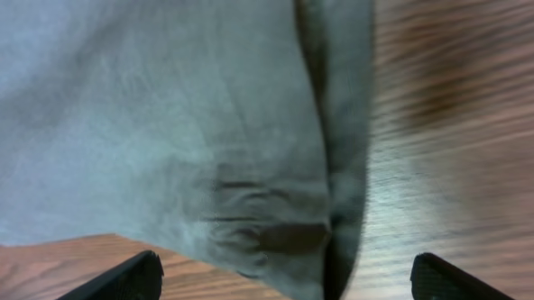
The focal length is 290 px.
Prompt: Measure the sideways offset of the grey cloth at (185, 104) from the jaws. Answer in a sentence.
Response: For the fingers to line up with the grey cloth at (185, 104), the hand should shift 5.0 centimeters to the left.

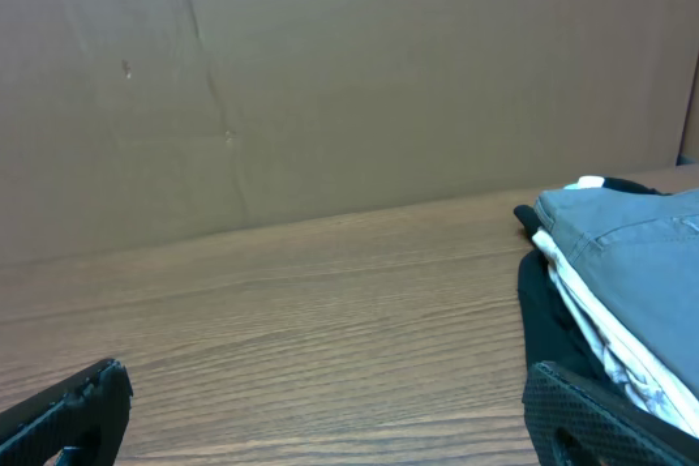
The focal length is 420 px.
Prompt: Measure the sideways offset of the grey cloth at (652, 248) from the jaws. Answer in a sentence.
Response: For the fingers to line up with the grey cloth at (652, 248), the hand should shift 24.4 centimeters to the right.

